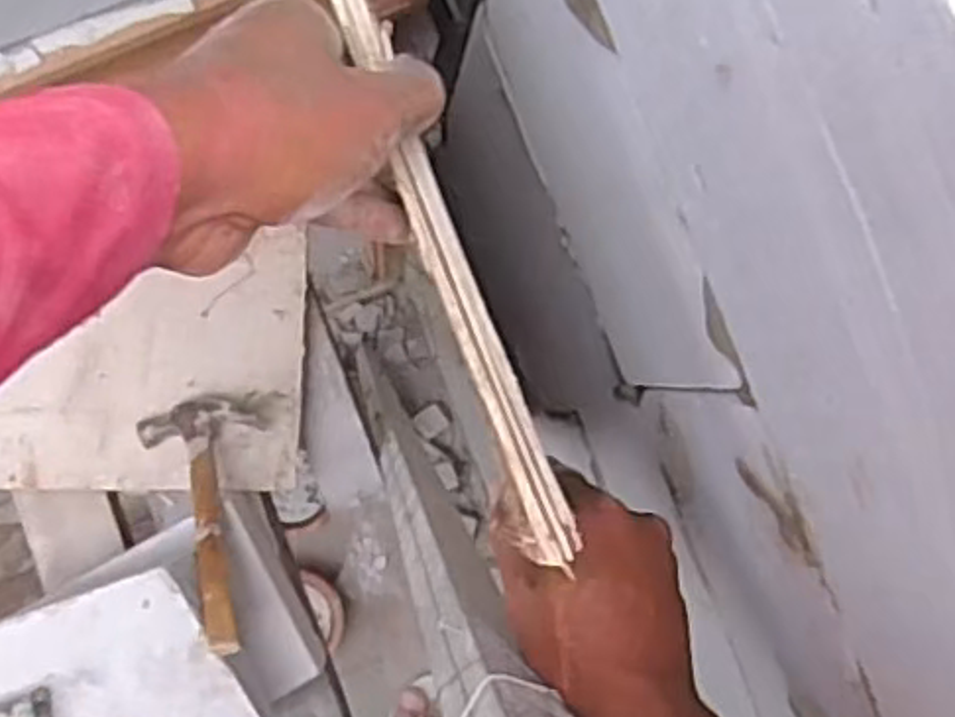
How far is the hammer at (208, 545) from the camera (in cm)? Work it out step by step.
Edges: (157, 414), (238, 652)
Physical size across the view ≈ 24.8 cm
Size in the image = √((238 - 157)² + (652 - 414)²) = 251 px
Focal length ≈ 1100 px
Depth = focal length × physical size / size in the image = 1100 × 24.8 / 251 = 108.7 cm
